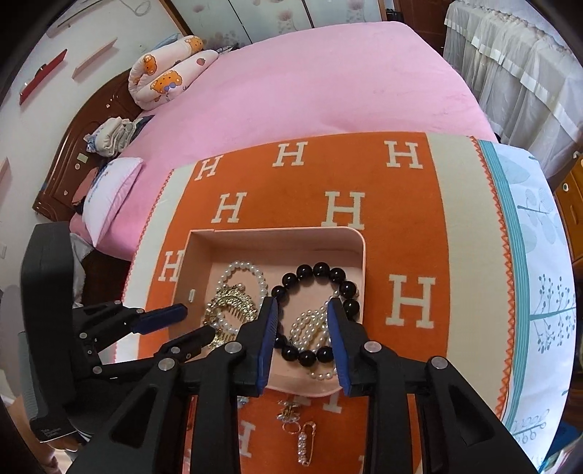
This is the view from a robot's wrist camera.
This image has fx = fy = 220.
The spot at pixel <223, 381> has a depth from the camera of 6cm.
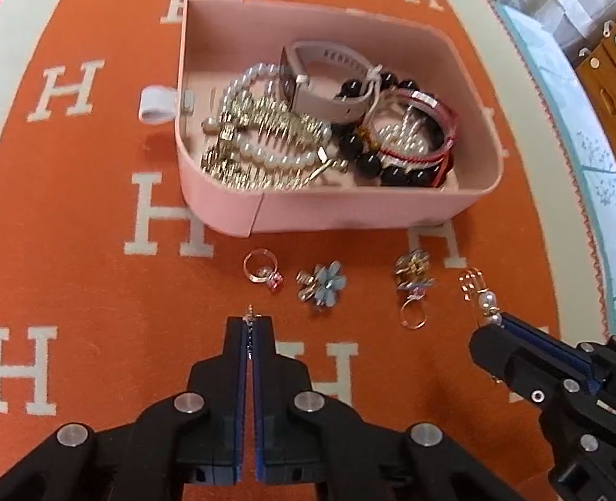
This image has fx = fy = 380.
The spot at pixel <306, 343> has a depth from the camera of 18cm.
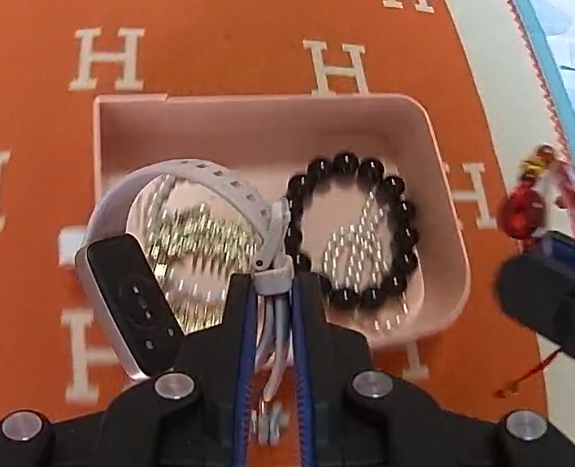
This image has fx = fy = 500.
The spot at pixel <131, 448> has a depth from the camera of 7cm.
